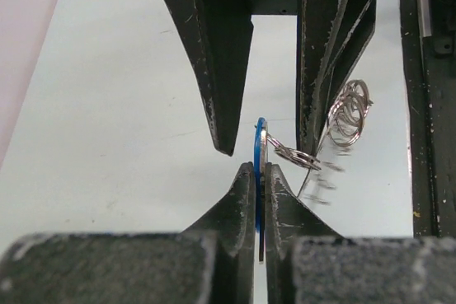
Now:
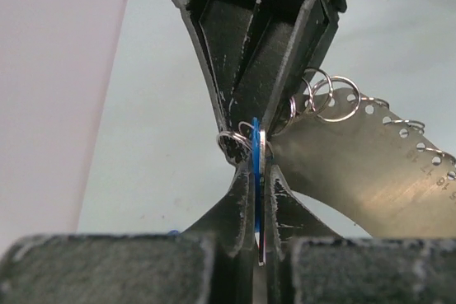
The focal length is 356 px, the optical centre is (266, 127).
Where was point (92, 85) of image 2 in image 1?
[14, 72]
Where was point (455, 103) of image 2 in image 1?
[392, 126]
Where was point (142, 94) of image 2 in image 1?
[75, 88]
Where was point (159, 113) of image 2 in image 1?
[95, 110]
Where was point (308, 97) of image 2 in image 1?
moved
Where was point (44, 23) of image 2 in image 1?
out of view
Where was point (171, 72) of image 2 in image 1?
[111, 68]
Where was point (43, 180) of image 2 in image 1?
out of view
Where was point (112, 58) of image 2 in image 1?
[40, 45]
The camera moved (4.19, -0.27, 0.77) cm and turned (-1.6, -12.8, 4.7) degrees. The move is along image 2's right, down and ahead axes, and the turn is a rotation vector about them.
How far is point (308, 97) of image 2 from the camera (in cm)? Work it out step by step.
Same point in image 1: it moved, so can't triangulate
Depth by eye ~ 16.9 cm
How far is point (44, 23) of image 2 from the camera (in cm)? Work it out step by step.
Same point in image 1: out of view, so can't triangulate
Depth by eye ~ 70.1 cm
